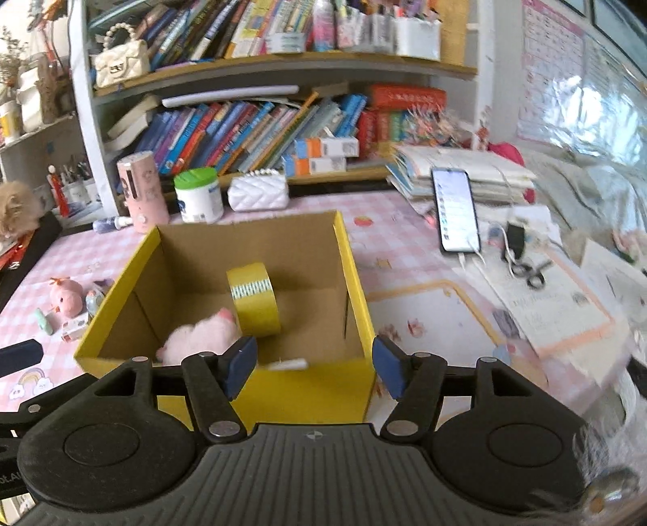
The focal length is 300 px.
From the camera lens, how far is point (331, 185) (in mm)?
744

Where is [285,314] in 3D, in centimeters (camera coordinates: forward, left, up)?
(40.2, 3.5, -6.0)

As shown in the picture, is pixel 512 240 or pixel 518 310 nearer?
pixel 518 310

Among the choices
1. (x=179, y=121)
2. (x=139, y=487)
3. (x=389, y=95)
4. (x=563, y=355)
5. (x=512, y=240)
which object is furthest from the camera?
(x=389, y=95)

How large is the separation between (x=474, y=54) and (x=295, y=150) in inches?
22.28

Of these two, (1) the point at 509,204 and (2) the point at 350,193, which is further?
(2) the point at 350,193

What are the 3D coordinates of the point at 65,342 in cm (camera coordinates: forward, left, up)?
(34.5, 38.2, -11.3)

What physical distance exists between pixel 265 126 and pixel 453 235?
1.652 feet

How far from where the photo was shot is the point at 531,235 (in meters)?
0.448

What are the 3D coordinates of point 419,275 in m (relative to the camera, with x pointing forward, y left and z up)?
(0.459, -0.170, -0.009)

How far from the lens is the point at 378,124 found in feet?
2.454

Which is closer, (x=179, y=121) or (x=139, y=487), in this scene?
(x=139, y=487)

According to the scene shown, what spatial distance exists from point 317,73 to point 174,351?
2.438ft

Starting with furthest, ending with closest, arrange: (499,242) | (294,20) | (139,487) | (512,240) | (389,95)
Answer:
(389,95) → (294,20) → (499,242) → (512,240) → (139,487)

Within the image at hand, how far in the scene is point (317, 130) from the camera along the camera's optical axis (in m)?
0.704

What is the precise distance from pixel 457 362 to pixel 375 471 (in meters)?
0.332

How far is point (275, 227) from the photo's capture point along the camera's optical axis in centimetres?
37.5

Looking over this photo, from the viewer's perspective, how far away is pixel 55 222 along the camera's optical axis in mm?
640

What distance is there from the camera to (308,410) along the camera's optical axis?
0.764 feet

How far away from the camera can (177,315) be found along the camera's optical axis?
399mm

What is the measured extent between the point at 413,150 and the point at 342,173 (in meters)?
0.187

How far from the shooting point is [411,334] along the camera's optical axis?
1.197ft

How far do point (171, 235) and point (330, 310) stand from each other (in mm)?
236
